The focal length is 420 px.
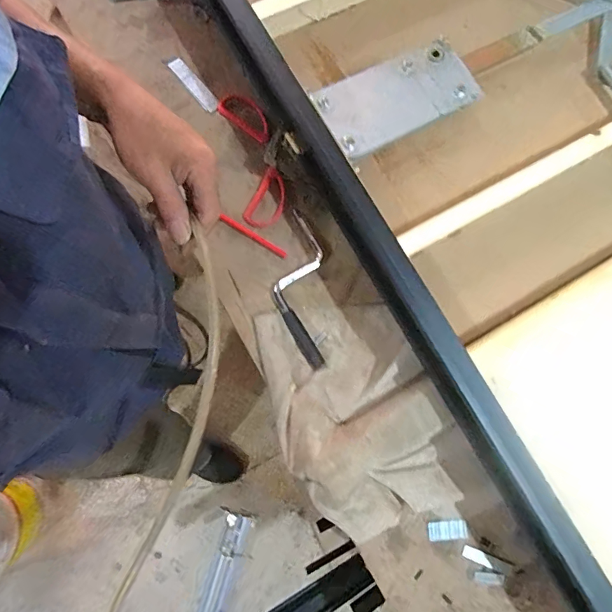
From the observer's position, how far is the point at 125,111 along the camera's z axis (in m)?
0.35

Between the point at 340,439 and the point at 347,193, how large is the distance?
301 mm

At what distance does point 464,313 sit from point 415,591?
0.37 metres

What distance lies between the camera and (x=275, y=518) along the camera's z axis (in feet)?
4.41

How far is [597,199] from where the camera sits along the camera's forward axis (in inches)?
24.12

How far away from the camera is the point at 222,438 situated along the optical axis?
1.38 meters

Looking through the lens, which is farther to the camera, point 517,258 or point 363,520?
point 517,258

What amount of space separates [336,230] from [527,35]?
0.39 metres

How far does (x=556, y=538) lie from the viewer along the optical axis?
44.9 cm

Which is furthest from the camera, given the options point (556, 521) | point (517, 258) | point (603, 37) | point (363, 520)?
point (603, 37)

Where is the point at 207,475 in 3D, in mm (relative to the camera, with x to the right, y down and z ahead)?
(-314, 540, 1340)

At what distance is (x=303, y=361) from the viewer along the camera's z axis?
585 mm

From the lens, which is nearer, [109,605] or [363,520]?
[363,520]

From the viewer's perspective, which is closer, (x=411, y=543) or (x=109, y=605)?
(x=411, y=543)

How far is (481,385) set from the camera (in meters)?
0.48

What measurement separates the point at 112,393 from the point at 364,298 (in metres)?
0.36

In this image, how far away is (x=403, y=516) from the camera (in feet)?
1.84

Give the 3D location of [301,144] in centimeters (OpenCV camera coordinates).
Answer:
(-0.6, -20.5, 53.5)

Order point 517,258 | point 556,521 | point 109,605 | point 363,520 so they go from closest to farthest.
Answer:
point 556,521
point 363,520
point 517,258
point 109,605

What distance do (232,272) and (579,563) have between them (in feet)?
1.72

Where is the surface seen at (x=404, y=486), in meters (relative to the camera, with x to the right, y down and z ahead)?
(0.124, 0.226, 0.533)

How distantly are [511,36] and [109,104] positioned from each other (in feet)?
1.91

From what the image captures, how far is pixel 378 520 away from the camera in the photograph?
53.6cm
